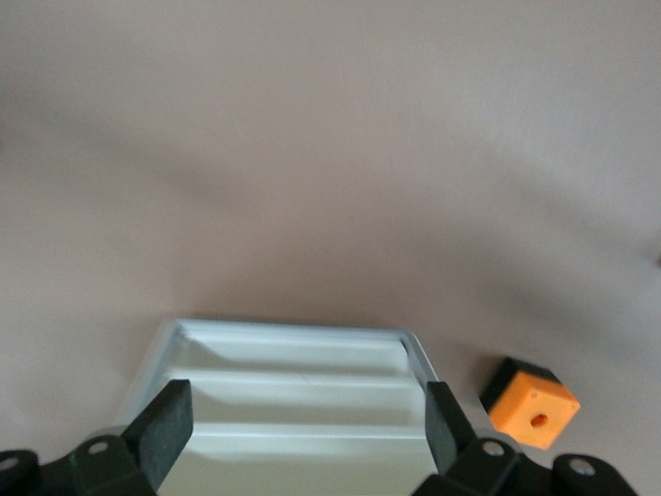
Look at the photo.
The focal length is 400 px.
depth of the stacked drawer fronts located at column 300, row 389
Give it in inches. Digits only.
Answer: 15.8
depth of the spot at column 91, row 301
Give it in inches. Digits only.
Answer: 17.6
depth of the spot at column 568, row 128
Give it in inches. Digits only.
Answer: 16.0
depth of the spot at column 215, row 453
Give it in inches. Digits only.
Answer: 12.7
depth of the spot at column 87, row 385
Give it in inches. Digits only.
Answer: 19.3
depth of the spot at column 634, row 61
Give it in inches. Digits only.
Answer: 15.2
